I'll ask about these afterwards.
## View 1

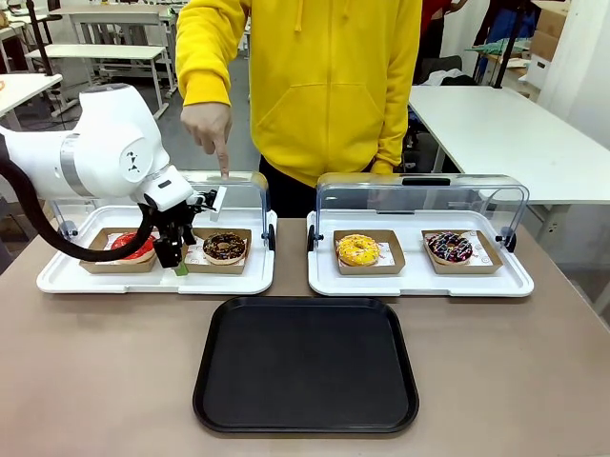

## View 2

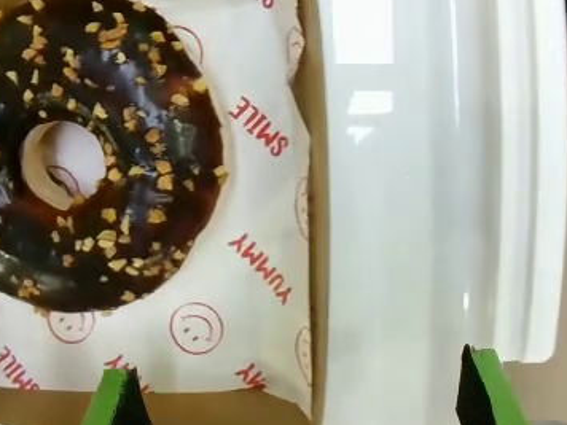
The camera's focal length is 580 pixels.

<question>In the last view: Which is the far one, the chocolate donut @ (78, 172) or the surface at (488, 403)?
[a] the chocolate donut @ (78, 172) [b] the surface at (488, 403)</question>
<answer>[a]</answer>
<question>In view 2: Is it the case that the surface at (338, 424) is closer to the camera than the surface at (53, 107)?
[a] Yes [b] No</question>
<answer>[b]</answer>
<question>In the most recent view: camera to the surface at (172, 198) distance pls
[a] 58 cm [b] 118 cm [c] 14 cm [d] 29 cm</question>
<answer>[c]</answer>
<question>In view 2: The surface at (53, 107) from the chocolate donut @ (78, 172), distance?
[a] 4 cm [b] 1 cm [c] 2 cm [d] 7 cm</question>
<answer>[a]</answer>
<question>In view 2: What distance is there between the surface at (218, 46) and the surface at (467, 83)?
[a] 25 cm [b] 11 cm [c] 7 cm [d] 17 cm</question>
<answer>[c]</answer>
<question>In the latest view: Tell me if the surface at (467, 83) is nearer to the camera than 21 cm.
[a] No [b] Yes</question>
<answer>[b]</answer>
